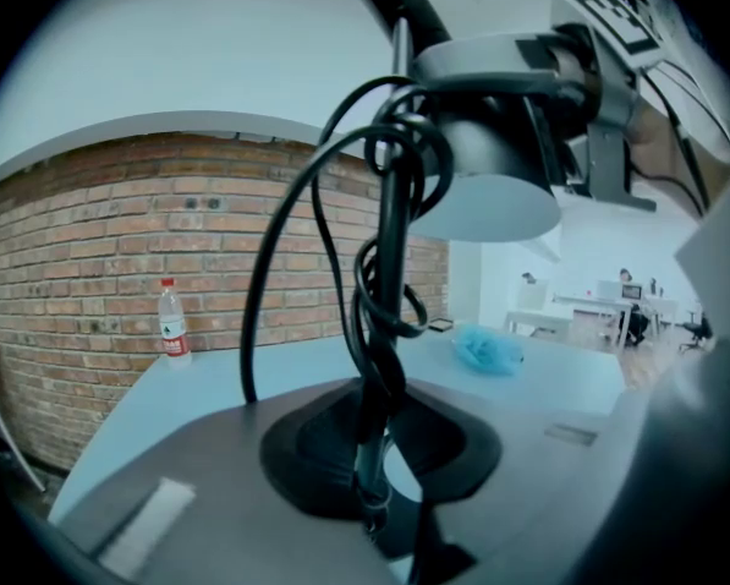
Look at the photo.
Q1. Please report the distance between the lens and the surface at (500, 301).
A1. ~99.5 centimeters

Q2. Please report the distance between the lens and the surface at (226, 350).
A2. ~48.1 centimeters

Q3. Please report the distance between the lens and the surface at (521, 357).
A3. ~38.3 centimeters

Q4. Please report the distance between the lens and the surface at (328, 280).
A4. ~63.3 centimeters

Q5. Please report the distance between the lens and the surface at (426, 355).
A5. ~50.8 centimeters

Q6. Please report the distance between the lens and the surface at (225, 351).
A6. ~47.4 centimeters

